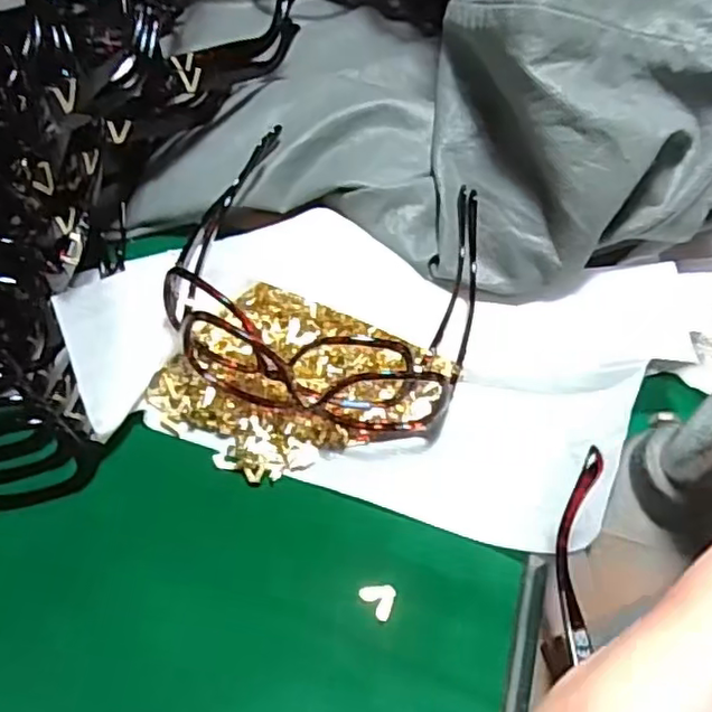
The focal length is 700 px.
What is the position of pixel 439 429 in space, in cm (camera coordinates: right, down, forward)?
(4.4, 3.9, 37.3)

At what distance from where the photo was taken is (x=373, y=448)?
0.366 metres

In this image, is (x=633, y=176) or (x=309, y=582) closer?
(x=309, y=582)

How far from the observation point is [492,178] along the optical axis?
405 mm

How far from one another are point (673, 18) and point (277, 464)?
1.018 feet

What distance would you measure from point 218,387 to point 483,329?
6.39 inches

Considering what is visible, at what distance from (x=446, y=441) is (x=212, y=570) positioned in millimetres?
134

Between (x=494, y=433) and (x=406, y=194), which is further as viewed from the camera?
(x=406, y=194)

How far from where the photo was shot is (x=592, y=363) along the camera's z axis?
1.268 feet

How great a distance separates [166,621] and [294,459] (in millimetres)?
95

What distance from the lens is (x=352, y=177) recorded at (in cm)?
42.3

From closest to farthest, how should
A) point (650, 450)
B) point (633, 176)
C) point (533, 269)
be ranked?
1. point (650, 450)
2. point (633, 176)
3. point (533, 269)

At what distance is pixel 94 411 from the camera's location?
339 mm

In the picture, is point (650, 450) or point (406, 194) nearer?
point (650, 450)

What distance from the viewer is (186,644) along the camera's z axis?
1.015ft

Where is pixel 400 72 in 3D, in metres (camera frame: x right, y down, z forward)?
(0.033, -0.211, 0.523)

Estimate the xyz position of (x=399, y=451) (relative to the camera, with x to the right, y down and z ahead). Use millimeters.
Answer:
(22, 50, 367)

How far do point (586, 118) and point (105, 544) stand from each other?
31.5 cm

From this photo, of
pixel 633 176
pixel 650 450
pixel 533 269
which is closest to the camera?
pixel 650 450

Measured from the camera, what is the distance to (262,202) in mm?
422

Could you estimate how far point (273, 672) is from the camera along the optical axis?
11.98 inches

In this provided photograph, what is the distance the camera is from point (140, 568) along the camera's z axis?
328 mm

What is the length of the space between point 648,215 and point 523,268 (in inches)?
2.82
